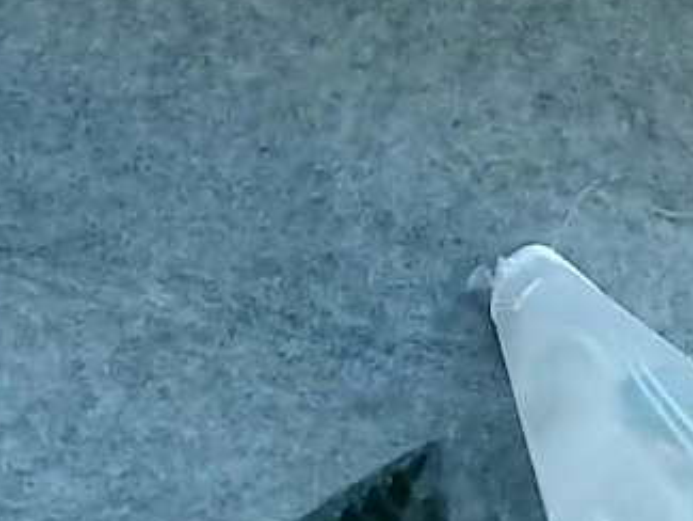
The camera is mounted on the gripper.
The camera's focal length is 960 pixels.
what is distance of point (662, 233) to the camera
Its depth is about 24.4 centimetres.
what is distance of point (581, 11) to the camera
Its depth is about 25.1 centimetres.
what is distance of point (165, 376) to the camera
Its depth is about 24.2 centimetres.
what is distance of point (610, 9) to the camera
Its depth is about 25.1 centimetres.
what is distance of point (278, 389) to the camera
Its depth is about 24.1 centimetres.
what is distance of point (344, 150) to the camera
Its depth is about 24.9 centimetres.
